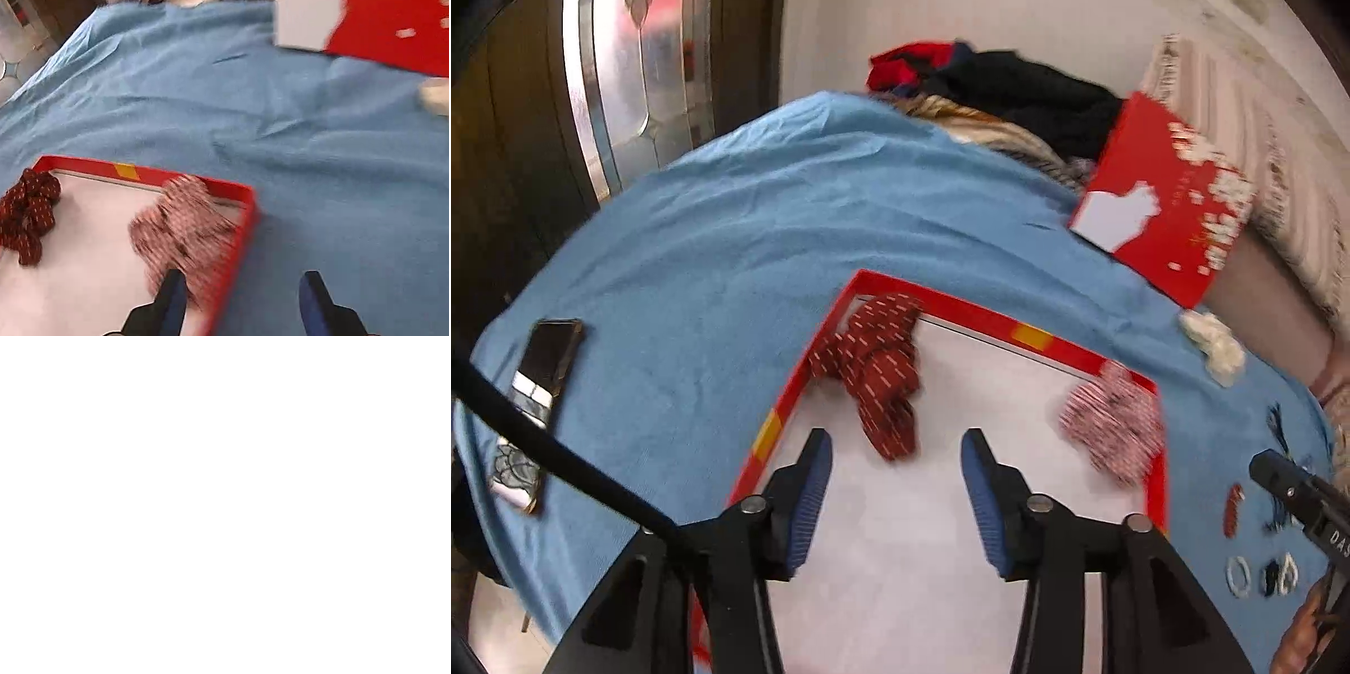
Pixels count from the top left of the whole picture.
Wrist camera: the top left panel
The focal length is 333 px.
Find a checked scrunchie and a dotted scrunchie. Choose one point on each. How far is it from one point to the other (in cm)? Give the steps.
Checked scrunchie: pixel (182, 236), depth ≈ 21.1 cm
Dotted scrunchie: pixel (28, 211), depth ≈ 26.7 cm
Difference across the image ≈ 16.3 cm
Depth difference = 26.7 − 21.1 = 5.6 cm
Distance = √(difference across the image² + depth difference²) = √(16.3² + 5.6²) = 17.2 cm
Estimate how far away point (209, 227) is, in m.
0.214
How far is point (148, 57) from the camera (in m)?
0.456
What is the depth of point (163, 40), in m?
0.464
